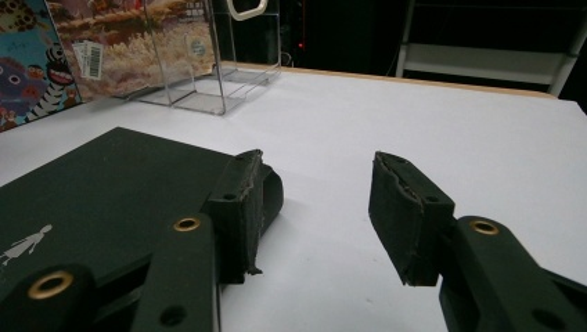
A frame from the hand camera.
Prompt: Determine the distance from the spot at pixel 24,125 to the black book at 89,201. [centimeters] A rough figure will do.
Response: 26 cm.

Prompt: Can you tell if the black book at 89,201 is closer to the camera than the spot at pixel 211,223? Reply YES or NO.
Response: NO.

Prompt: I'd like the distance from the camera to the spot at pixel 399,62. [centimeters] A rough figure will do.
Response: 171 cm.

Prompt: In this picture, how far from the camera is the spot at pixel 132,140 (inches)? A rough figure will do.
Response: 9 in.

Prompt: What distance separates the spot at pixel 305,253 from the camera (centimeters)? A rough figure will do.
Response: 18 cm.

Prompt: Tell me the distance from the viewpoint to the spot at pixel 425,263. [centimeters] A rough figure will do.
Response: 8 cm.

